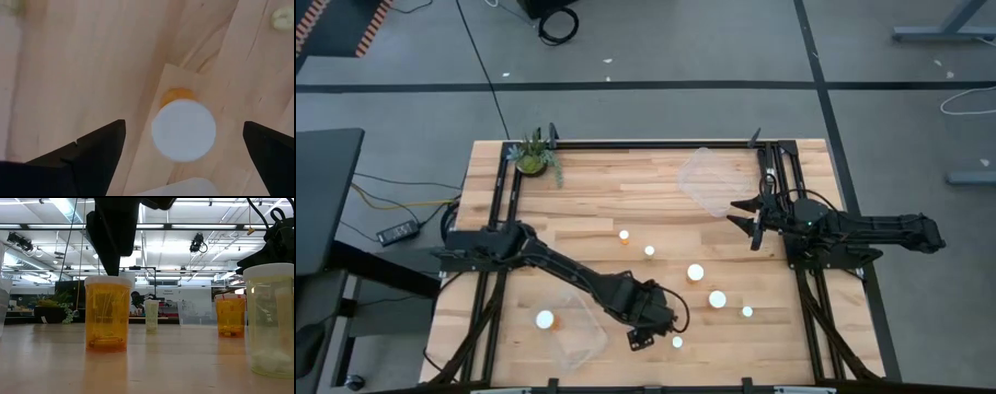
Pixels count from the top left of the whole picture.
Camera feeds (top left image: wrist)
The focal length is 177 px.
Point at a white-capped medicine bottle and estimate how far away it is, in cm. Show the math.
Pixel: (184, 129)
Opposite edges: (156, 147), (204, 106)
Size in pixels = sqrt((204 - 156)^2 + (147 - 106)^2) = 63 px
Real size: about 4.5 cm
Distance from the camera = focal length * real size / size in pixels = 177 * 4.5 / 63 = 12.6 cm
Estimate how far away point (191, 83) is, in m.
0.184
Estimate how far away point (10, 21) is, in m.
0.163
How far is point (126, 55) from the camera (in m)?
0.175
